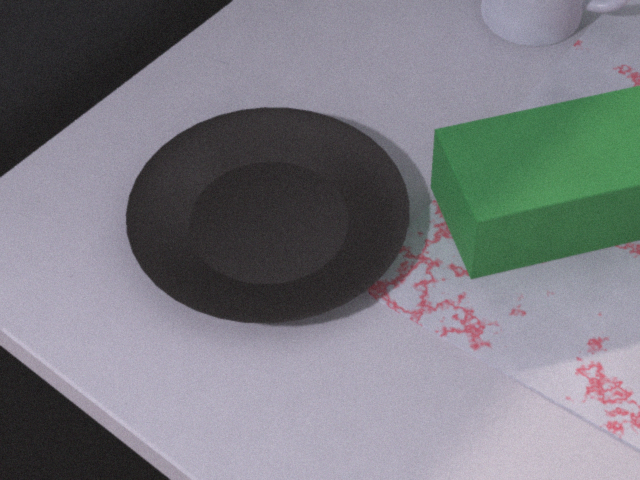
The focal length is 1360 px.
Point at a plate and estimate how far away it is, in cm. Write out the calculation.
Position in the image: (267, 215)
Edge pixels: (126, 215), (409, 215)
Size in pixels = 409 − 126 = 283 px
True size ≈ 19.2 cm
Depth = focal length × true size / size in pixels = 1360 × 19.2 / 283 = 92.3 cm
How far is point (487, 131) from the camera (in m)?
0.904
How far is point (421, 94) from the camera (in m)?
1.016
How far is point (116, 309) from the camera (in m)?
0.894
